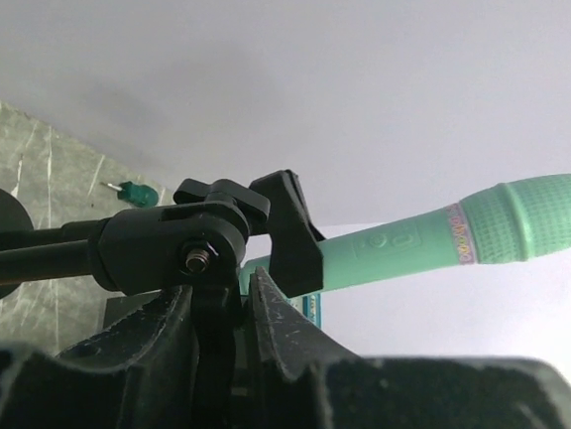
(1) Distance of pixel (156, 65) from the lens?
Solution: 14.9 in
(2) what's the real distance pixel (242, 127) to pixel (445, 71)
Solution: 8.7 in
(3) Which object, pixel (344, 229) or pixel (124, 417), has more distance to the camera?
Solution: pixel (344, 229)
